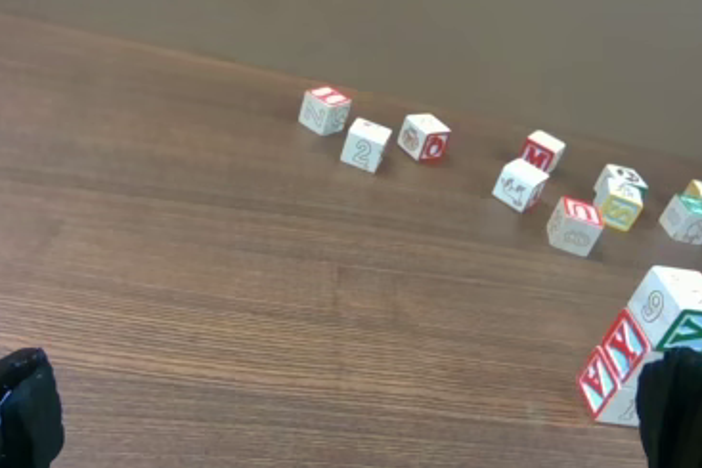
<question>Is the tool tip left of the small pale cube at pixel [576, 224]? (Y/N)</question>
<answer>Y</answer>
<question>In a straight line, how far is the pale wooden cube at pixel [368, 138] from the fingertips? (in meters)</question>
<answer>0.396</answer>
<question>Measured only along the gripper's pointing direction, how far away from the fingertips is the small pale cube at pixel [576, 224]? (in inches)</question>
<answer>12.9</answer>
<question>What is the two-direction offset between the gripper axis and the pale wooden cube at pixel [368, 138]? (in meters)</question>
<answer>right by 0.007; down by 0.126</answer>
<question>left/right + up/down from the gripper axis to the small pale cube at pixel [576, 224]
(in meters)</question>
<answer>right by 0.163; down by 0.175</answer>
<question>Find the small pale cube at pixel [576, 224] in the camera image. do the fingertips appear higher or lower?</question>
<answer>lower</answer>
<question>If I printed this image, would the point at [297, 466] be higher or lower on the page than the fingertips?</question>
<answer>lower</answer>
